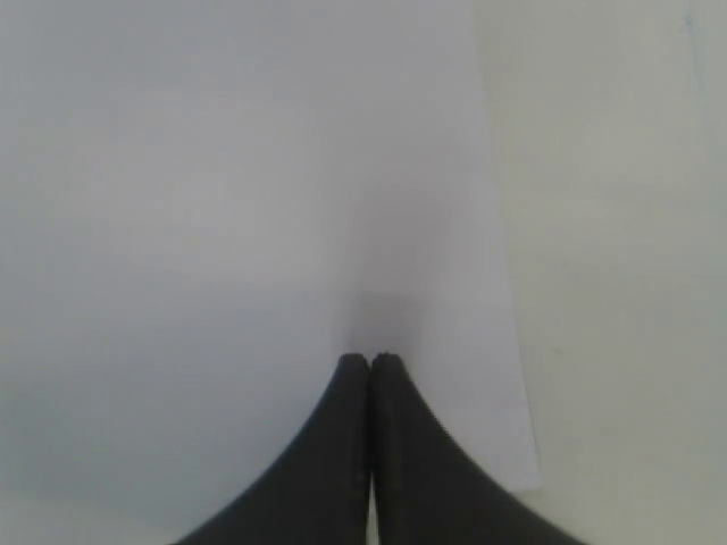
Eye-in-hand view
the paper located at (228, 204) to pixel (565, 323) dist	8.5 cm
the paper located at (228, 204) depth (from camera)	13.2 cm
front-most of pixel (243, 470), pixel (608, 67)	pixel (243, 470)
pixel (518, 45) ↔ pixel (608, 67) distance	2.4 cm
pixel (268, 209) depth from viewpoint	13.3 cm
pixel (518, 45) camera range	14.5 cm
estimated 3D distance, pixel (190, 170) to pixel (183, 76)	2.3 cm
